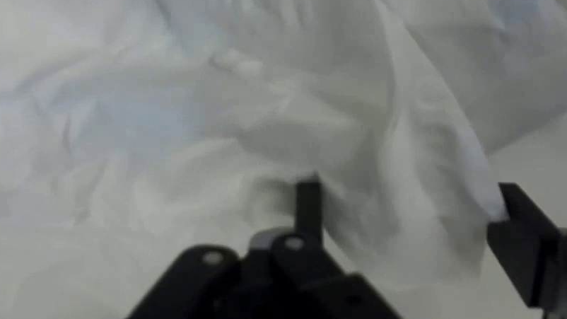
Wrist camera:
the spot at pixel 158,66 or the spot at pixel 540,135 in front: The spot at pixel 158,66
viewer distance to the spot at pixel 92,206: 162 mm
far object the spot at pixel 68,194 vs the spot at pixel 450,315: The spot at pixel 450,315
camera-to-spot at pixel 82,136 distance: 157 mm
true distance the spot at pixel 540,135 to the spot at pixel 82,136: 159 mm
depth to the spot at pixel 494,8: 150 mm
